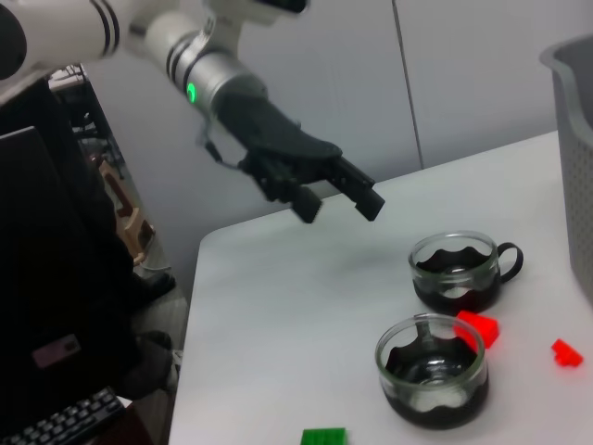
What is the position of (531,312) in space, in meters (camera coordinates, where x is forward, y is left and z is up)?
(0.468, -0.190, -0.073)

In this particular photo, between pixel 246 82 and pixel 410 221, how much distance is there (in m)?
0.258

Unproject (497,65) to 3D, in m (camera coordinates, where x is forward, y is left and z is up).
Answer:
(0.750, -0.258, 0.212)

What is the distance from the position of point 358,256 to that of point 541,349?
232 mm

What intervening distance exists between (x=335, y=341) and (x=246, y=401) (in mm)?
94

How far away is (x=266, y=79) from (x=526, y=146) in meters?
0.354

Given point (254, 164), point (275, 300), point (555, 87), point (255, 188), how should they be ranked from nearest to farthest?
point (555, 87) < point (254, 164) < point (275, 300) < point (255, 188)

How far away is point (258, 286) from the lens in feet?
2.040

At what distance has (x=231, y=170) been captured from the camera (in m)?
0.780

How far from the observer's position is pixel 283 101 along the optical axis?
751mm

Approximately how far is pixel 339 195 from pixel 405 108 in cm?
14.8

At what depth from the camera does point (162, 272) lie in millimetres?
2147

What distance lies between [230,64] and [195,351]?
276mm

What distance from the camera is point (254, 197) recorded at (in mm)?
800

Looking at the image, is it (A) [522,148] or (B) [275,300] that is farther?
(A) [522,148]

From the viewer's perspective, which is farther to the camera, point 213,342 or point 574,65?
point 213,342

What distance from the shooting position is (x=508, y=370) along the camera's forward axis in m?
0.422

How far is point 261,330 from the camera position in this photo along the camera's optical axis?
0.548 metres

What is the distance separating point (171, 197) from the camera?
791mm

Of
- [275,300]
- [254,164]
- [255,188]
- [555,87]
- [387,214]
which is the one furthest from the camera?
[255,188]

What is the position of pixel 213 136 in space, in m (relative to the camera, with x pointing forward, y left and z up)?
(0.759, 0.120, 0.120)

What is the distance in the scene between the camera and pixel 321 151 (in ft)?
1.652

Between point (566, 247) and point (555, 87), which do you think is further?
point (566, 247)
